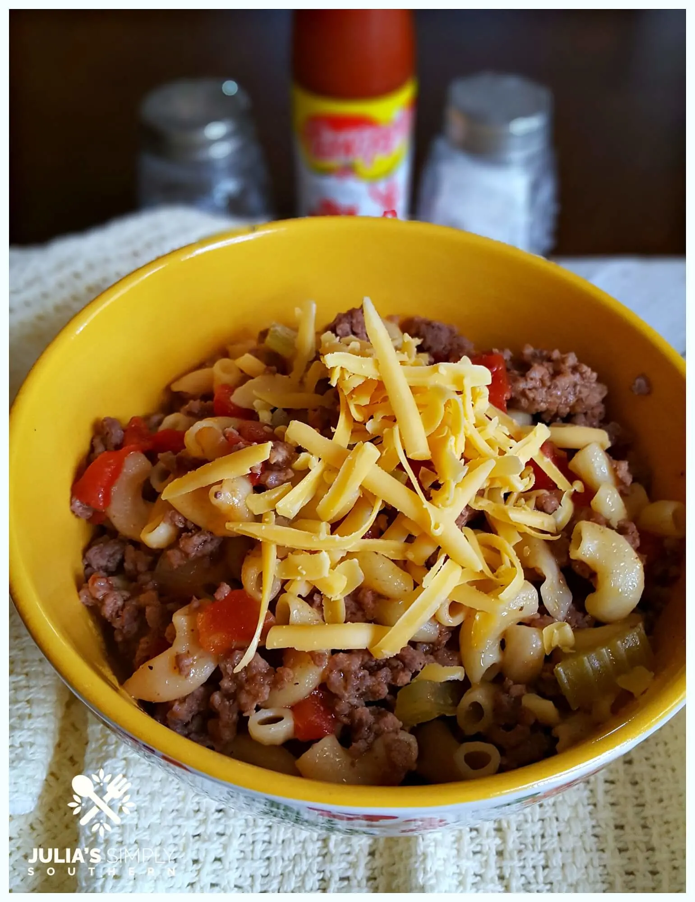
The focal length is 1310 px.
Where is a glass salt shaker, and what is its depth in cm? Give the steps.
Pixel: (494, 162)
Edges: (492, 72), (497, 240)
Apparent size = sqrt((497 - 492)**2 + (240 - 72)**2) = 168 px
Real size ~ 6.3 cm
Distance from the camera = focal length * real size / apparent size = 1310 * 6.3 / 168 = 49.1 cm
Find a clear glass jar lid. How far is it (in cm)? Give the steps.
Pixel: (196, 120)
Edges: (141, 124), (250, 114)
Apparent size = sqrt((250 - 141)**2 + (124 - 114)**2) = 109 px
Real size ~ 4.1 cm
Distance from the camera = focal length * real size / apparent size = 1310 * 4.1 / 109 = 49.3 cm
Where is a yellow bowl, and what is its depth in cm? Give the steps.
Pixel: (254, 298)
Edges: (10, 488), (682, 425)
Apparent size = sqrt((682 - 10)**2 + (488 - 425)**2) = 675 px
Real size ~ 17.6 cm
Distance from the camera = focal length * real size / apparent size = 1310 * 17.6 / 675 = 34.2 cm
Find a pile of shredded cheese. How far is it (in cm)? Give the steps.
Pixel: (383, 479)
Edges: (246, 363), (516, 594)
Apparent size = sqrt((516 - 246)**2 + (594 - 363)**2) = 355 px
Real size ~ 8.3 cm
Distance from the camera = focal length * real size / apparent size = 1310 * 8.3 / 355 = 30.6 cm
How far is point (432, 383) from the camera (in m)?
0.31
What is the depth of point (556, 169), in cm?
53.2
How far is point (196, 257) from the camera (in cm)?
34.8
